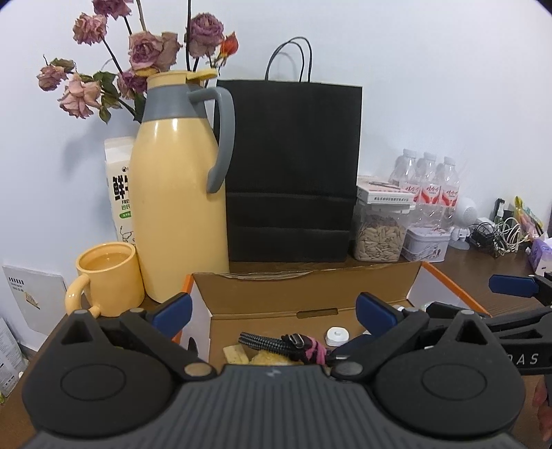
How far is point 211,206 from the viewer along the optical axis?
1.044 ft

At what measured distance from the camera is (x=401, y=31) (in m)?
0.421

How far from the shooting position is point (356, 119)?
1.287 ft

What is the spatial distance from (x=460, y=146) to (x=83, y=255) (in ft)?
2.787

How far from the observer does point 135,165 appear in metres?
0.282

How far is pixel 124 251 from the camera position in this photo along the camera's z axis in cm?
34.3

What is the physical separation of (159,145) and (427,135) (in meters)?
0.582

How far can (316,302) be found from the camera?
33.3 centimetres

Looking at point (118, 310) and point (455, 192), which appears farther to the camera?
point (455, 192)

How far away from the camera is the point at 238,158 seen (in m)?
0.427

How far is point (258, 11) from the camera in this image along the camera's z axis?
1.335ft

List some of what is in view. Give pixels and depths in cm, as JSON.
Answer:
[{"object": "open cardboard box", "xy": [310, 294], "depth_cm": 32.7}, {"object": "yellow jug", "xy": [176, 207], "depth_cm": 29.4}]

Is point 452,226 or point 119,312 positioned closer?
point 119,312

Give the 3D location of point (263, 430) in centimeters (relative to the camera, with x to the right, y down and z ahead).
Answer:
(-0.2, 3.9, 4.0)

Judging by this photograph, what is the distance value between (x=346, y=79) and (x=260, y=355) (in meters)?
0.538

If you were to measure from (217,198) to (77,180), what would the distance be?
48.8 centimetres

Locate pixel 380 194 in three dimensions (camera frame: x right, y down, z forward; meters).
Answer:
(0.176, -0.060, 0.402)

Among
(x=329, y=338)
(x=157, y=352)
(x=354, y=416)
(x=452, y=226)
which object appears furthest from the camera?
(x=452, y=226)
